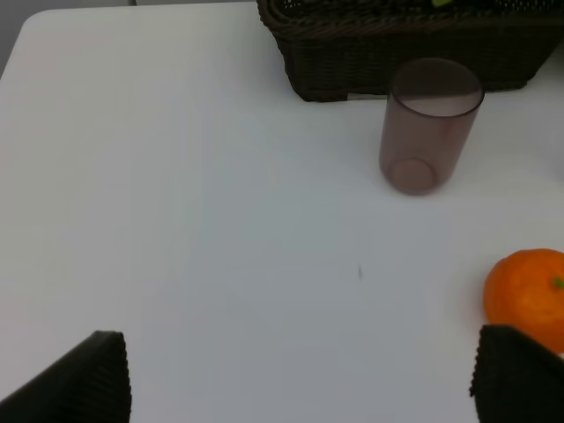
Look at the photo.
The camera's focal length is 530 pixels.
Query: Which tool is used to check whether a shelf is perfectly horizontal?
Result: A spirit level
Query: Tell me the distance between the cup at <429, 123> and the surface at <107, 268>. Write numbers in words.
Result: Twenty-seven centimetres
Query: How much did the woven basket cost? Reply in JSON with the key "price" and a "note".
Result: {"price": null, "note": "The price can't be told from the photo."}
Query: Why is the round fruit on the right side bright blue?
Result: The fruit isn't blue; it's orange.
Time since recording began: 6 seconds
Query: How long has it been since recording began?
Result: 6 seconds
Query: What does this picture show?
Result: A white surface holds a translucent brownish cup, a round orange fruit and a dark woven basket, with two dark gripper fingers at the lower edges.
